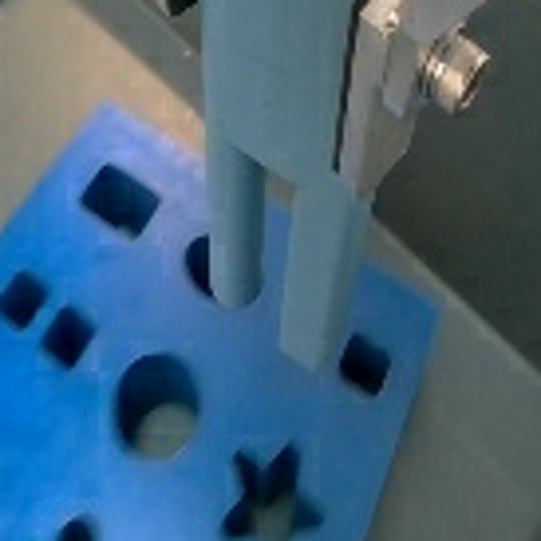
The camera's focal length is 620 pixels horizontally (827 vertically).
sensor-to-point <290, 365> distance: 12.5 inches
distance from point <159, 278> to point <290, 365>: 3.1 inches
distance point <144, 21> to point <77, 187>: 6.9 inches
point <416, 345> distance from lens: 12.8 inches
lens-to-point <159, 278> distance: 13.2 inches
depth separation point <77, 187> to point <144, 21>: 5.1 inches
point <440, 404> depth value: 14.4 inches
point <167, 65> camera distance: 18.5 inches
